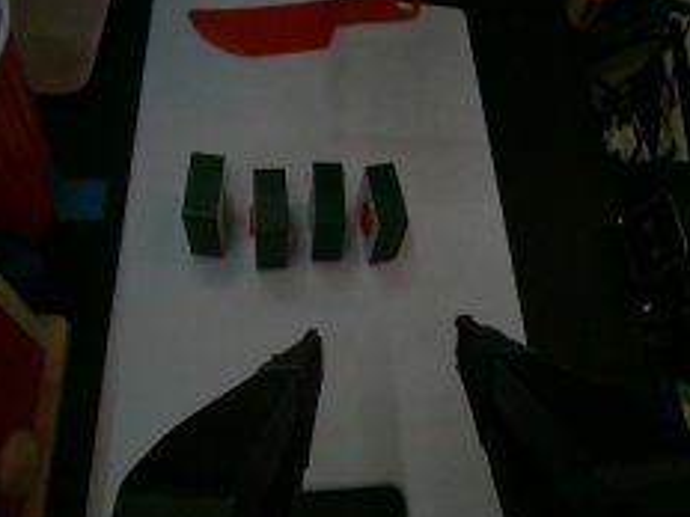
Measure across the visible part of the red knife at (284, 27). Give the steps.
Actual size ≈ 17.4 cm
Edges: (204, 36), (417, 14)
Size in pixels = √((417 - 204)² + (36 - 14)²) = 214 px
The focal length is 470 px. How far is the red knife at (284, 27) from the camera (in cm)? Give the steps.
Distance from the camera = focal length · actual size / size in pixels = 470 · 17.4 / 214 = 38.2 cm
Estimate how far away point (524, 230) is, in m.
0.346
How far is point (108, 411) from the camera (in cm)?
25.3
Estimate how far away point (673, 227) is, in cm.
33.1
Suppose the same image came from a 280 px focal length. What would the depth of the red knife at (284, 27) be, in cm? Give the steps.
Distance from the camera = focal length · actual size / size in pixels = 280 · 17.4 / 214 = 22.8 cm
